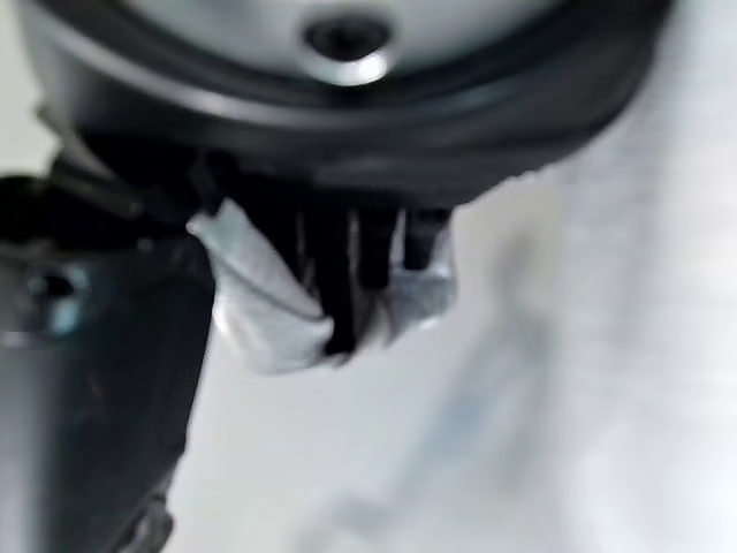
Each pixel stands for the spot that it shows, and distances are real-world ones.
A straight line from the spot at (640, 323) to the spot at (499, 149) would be 168 mm long.
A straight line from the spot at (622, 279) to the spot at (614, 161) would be 62 mm long.
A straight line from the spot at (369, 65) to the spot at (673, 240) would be 165 mm long.
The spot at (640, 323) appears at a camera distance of 176 mm.
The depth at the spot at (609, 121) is 62 mm.
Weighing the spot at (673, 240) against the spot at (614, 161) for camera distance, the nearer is the spot at (673, 240).
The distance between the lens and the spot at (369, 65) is 51 mm.
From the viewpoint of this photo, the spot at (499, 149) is 61 mm away.
